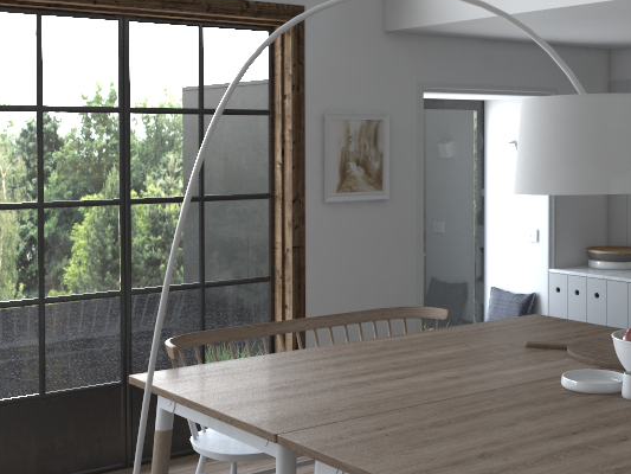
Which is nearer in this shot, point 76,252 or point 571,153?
point 571,153

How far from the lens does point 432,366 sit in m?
3.74

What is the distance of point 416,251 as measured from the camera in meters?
5.88

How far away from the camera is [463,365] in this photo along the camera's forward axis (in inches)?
148

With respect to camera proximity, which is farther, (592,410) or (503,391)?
(503,391)

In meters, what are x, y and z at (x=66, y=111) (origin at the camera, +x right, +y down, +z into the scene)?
(-1.13, -0.57, 4.80)

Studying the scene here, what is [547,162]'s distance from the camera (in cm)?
300

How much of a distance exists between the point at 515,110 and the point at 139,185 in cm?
275

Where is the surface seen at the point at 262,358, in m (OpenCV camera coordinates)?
(-0.19, 0.45, 3.92)

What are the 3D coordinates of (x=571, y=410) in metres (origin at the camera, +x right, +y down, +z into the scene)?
(0.76, 0.51, 3.11)

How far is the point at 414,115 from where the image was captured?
19.1ft

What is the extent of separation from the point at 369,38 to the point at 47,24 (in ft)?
5.68

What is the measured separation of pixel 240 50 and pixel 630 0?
1962 millimetres

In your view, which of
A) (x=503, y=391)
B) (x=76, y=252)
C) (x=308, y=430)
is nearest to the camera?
(x=308, y=430)

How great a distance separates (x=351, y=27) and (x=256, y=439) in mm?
2943

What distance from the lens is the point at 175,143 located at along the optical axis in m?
5.13

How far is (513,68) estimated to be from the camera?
20.4 feet

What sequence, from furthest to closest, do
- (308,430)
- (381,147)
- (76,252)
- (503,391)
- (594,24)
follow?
(381,147)
(594,24)
(76,252)
(503,391)
(308,430)

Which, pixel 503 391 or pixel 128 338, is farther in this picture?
pixel 128 338

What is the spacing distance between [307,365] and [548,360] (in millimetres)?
879

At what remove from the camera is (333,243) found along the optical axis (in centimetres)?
555

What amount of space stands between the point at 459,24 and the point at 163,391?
2.71 m

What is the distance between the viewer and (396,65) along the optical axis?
570 centimetres
